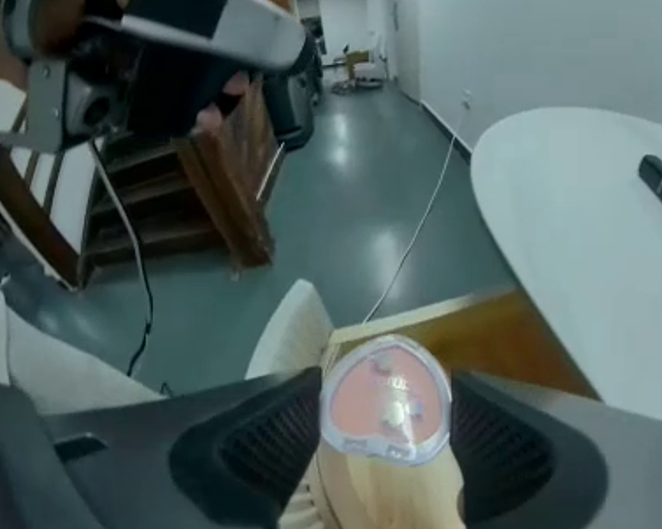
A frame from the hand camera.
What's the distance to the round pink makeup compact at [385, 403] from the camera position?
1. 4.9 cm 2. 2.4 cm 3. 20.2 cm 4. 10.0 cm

4. 10.0 cm

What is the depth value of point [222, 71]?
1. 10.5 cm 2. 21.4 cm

1. 10.5 cm

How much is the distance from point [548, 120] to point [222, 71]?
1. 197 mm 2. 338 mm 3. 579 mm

2. 338 mm

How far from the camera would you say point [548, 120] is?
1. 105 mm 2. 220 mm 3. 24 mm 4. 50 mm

2. 220 mm

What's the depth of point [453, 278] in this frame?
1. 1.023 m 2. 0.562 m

1. 1.023 m

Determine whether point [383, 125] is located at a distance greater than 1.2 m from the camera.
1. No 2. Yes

2. Yes

